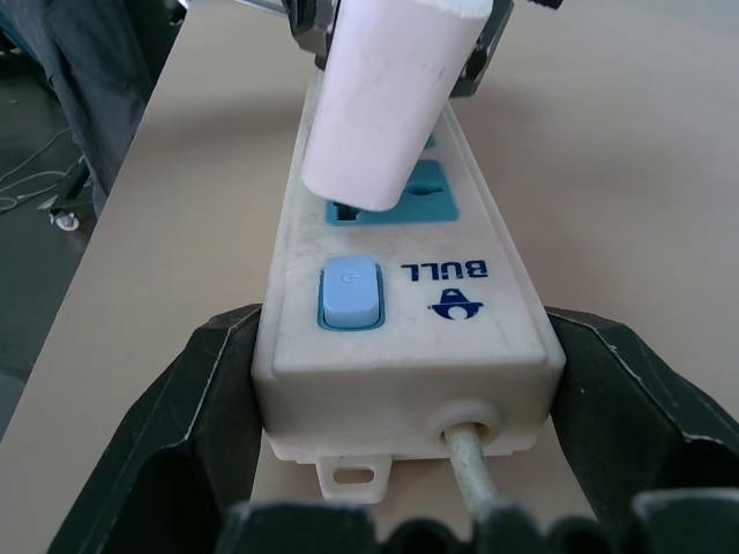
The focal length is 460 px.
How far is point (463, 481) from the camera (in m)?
0.08
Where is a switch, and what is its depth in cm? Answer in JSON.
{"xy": [350, 293], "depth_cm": 8.8}
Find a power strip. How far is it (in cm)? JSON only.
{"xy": [386, 357], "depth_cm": 8.0}
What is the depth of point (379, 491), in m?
0.10
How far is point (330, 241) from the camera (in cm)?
10.5
